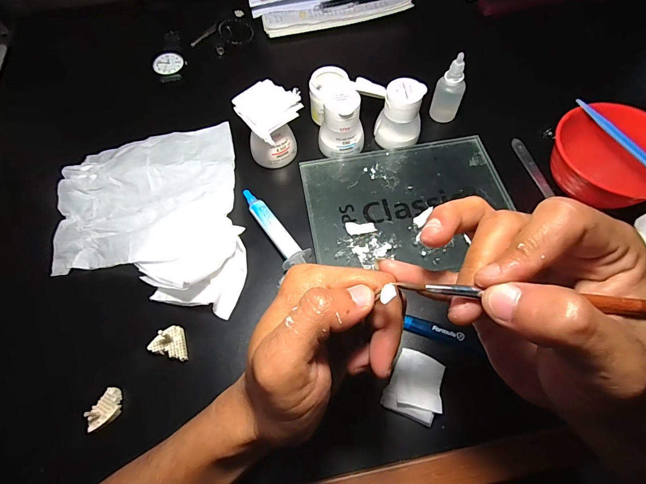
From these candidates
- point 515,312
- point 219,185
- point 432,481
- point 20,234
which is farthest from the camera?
point 20,234

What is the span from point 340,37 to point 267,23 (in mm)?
106

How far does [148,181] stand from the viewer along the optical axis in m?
0.37

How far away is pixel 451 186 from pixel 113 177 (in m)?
0.35

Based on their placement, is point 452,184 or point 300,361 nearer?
point 300,361

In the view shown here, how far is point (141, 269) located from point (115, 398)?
0.357 feet

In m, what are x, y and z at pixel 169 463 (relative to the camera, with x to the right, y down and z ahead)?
(-0.080, 0.116, 0.186)

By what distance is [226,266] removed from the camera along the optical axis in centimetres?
32.4

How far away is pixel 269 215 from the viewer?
346 millimetres

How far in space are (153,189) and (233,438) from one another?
0.923ft

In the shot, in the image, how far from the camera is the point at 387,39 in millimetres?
536

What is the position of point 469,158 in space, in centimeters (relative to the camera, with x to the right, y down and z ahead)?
(15.9, -9.1, 38.3)

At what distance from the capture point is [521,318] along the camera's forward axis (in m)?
0.14

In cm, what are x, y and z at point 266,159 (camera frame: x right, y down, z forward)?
(-6.0, -8.8, 37.9)

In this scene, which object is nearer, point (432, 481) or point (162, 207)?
point (432, 481)

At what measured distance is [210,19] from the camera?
23.03 inches

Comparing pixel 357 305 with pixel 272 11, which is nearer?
pixel 357 305

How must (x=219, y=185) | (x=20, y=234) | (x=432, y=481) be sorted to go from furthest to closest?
(x=20, y=234)
(x=219, y=185)
(x=432, y=481)

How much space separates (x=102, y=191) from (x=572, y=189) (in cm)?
47.2

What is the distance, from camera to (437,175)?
37.3 centimetres

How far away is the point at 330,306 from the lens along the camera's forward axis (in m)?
0.16

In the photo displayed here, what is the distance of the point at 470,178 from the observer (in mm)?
372

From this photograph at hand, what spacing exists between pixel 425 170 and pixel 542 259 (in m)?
0.24
